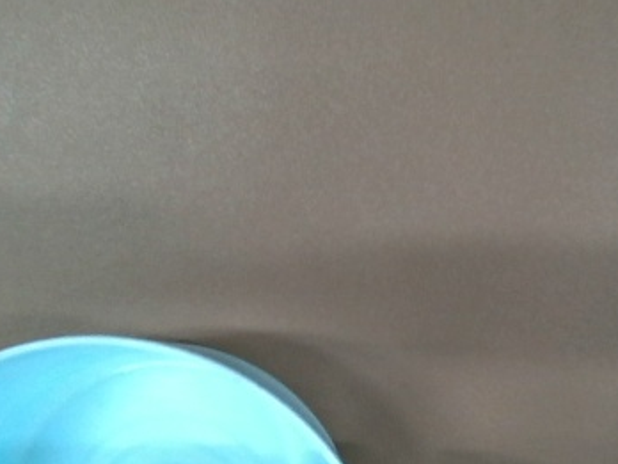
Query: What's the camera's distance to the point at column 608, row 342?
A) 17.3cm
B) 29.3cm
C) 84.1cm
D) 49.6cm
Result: A) 17.3cm
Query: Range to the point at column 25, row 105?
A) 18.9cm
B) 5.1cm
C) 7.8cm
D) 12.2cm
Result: A) 18.9cm
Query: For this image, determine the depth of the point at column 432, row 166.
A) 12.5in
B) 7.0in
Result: B) 7.0in
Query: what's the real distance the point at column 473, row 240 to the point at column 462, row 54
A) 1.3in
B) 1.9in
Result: B) 1.9in
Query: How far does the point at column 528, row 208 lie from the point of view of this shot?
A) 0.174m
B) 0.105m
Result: A) 0.174m
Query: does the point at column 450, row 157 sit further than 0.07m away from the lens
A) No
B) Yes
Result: B) Yes
